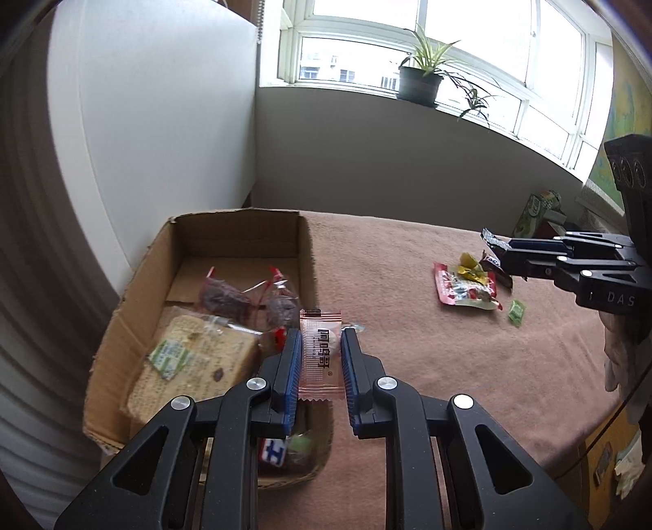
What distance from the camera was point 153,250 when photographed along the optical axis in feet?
0.708

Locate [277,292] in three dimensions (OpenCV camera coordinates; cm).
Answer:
(-3.6, 1.8, 20.4)

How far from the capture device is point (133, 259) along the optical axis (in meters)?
0.216

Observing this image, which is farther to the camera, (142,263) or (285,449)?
(142,263)

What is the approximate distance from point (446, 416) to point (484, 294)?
268 mm

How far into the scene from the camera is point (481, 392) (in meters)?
0.188

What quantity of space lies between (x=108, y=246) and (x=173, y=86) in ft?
0.731

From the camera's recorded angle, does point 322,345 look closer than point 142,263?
Yes

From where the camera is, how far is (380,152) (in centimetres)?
70.6

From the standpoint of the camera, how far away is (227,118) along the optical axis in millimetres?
432

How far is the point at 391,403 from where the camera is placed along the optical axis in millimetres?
72

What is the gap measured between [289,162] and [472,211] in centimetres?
70.9

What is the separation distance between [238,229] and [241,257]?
0.037 meters

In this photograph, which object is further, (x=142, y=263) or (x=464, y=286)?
(x=464, y=286)

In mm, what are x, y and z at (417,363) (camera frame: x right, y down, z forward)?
(92, 88, 215)

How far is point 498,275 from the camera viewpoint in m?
0.310

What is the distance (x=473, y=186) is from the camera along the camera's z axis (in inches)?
30.00
